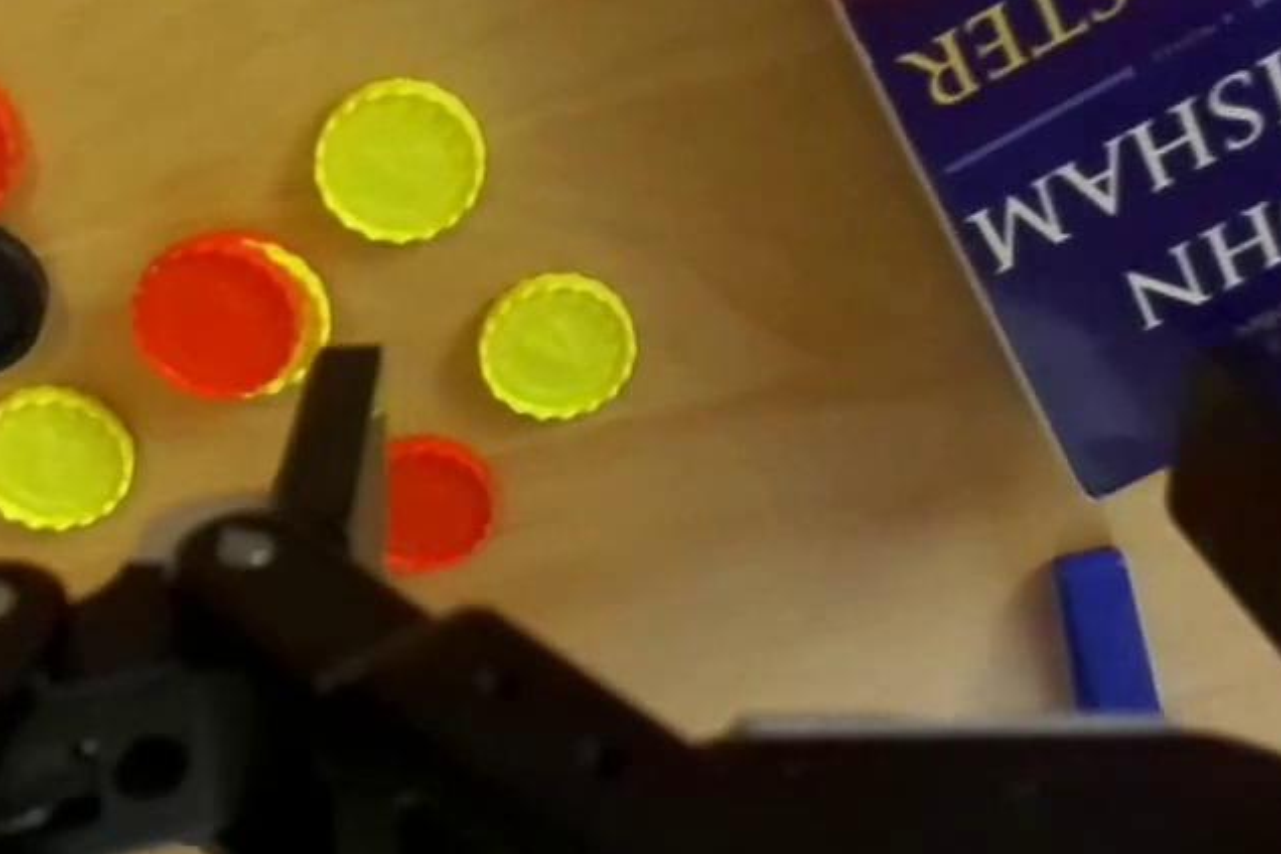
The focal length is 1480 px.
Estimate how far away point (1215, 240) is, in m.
0.276
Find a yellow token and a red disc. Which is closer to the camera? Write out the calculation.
Yellow token: pixel (399, 148), depth ≈ 27.7 cm
Red disc: pixel (436, 476), depth ≈ 30.9 cm
Depths: 27.7 < 30.9
Closer: yellow token
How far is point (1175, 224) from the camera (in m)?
0.274
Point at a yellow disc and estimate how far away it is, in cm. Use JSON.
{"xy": [51, 450], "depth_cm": 29.8}
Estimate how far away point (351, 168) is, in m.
0.278
